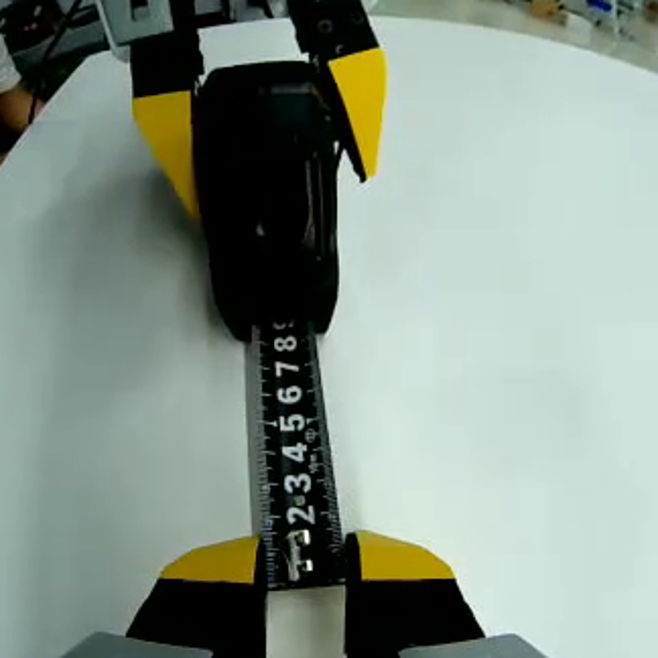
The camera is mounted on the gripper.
camera depth of the black numbered blade	11.4 cm.
width of the black numbered blade	2.4 cm.
